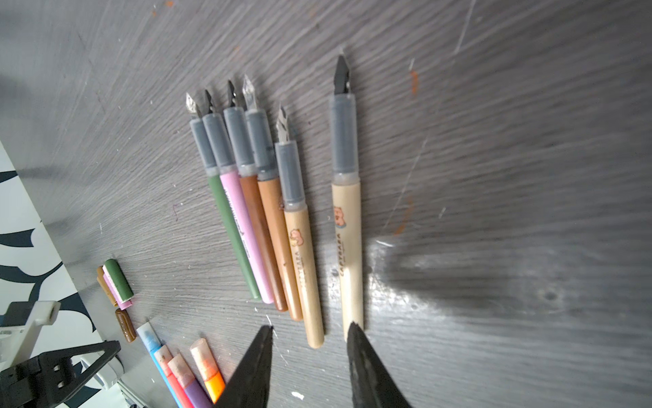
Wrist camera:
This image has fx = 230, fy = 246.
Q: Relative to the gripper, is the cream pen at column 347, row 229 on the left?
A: No.
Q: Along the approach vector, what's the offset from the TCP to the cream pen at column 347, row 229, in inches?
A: 0.7
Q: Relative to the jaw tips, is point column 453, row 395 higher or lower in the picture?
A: Lower.
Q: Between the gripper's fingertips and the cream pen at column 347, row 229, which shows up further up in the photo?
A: The cream pen at column 347, row 229.
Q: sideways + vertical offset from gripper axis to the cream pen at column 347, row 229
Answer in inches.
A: 0.6 to the right; 1.4 up
